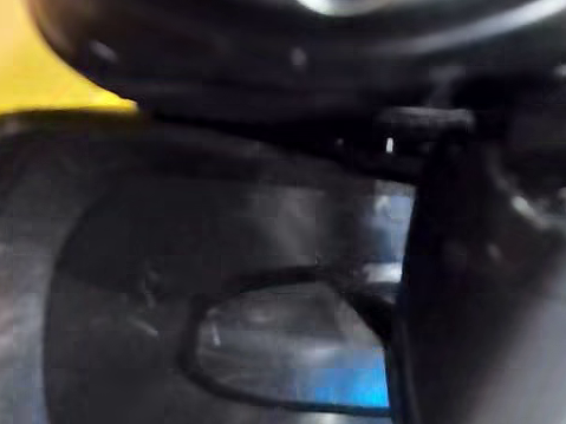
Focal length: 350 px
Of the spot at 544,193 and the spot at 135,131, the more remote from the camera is the spot at 135,131.
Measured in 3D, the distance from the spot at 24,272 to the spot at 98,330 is 20 millimeters.
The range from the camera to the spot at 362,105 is 48 millimeters.
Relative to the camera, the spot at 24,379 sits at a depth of 90 millimeters.
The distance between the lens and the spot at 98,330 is 90 millimeters.
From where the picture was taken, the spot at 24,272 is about 87 millimeters away.
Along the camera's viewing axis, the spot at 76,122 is 79 millimeters out.
